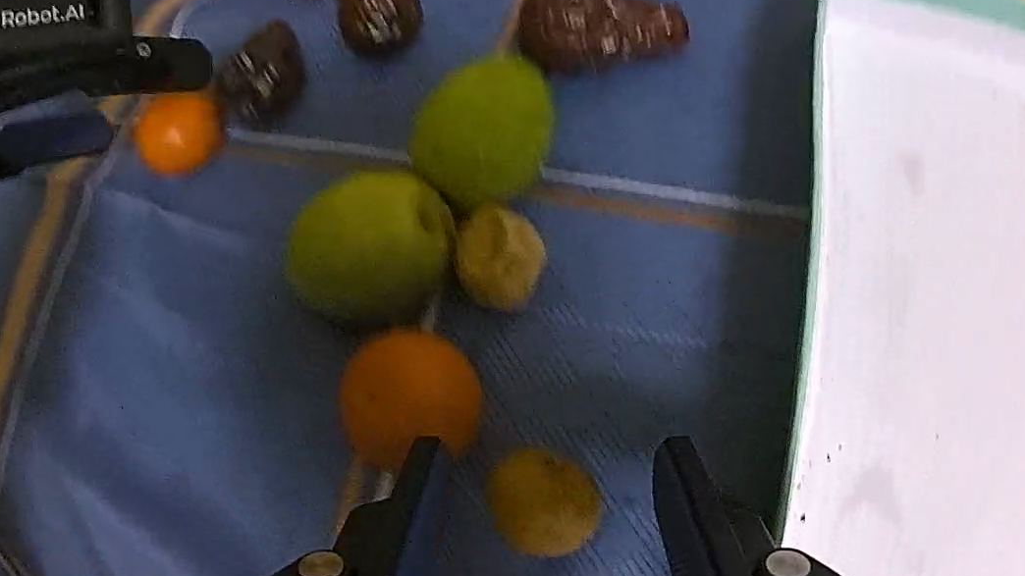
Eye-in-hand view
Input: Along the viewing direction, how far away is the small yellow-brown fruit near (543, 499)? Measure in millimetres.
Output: 126
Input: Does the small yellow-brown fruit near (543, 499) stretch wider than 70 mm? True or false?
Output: false
